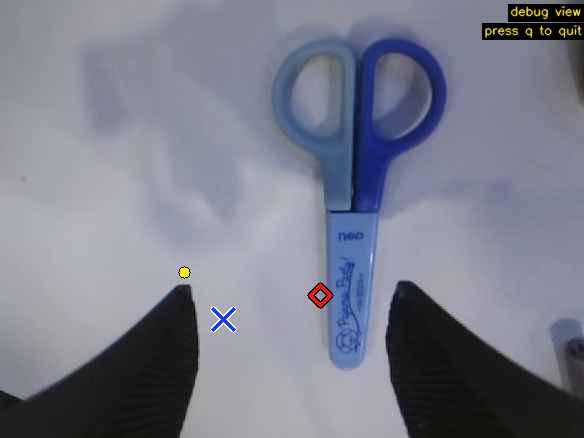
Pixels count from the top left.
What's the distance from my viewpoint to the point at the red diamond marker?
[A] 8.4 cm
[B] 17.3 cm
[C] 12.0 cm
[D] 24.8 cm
[B] 17.3 cm

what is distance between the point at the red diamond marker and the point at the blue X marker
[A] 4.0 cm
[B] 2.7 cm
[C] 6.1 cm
[A] 4.0 cm

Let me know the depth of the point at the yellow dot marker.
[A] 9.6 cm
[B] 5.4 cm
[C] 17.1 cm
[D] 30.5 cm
[C] 17.1 cm

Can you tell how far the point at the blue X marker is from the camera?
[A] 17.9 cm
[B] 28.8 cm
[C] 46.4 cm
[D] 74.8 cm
[A] 17.9 cm

